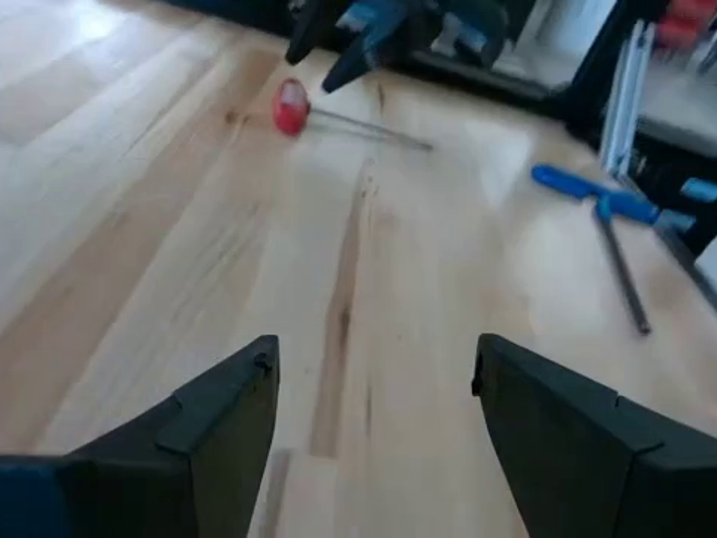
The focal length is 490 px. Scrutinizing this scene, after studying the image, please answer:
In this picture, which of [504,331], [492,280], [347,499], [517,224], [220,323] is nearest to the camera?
[347,499]

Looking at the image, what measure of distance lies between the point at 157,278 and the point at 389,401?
0.105 metres

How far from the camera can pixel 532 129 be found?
49.9cm

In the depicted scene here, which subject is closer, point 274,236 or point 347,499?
point 347,499

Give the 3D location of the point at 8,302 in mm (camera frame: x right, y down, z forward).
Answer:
(-124, 12, 165)

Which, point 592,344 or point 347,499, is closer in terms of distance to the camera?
point 347,499

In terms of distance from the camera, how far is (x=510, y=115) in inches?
20.08

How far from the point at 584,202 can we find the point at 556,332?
7.22 inches

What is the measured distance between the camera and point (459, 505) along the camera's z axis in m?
0.158

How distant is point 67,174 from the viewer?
0.229m

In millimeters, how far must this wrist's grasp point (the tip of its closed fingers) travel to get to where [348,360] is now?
84

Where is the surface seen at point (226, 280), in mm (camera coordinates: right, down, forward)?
(-57, 5, 205)

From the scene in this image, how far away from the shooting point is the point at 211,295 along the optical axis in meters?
0.197

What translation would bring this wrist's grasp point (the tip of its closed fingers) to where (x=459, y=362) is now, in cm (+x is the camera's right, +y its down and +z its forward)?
(3.7, 2.0, 9.9)

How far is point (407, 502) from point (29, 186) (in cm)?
21.0

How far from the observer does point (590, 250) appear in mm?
328

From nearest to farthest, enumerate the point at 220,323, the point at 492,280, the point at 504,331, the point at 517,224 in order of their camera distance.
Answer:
the point at 220,323
the point at 504,331
the point at 492,280
the point at 517,224

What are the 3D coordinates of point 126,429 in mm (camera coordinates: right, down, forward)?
(-31, 21, 63)

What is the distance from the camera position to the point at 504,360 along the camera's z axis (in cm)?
9.2

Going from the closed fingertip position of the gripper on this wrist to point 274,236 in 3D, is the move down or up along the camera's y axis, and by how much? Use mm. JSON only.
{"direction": "up", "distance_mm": 36}

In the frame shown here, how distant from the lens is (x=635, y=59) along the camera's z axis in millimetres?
476

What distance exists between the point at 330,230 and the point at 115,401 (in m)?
0.139

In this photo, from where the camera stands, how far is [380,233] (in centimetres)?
26.8

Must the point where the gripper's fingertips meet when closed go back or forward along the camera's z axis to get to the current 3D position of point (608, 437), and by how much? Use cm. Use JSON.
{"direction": "back", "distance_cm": 4.5}

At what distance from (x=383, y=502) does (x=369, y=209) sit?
0.172 meters

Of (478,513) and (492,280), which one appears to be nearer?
(478,513)

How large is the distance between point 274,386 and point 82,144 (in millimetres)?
223
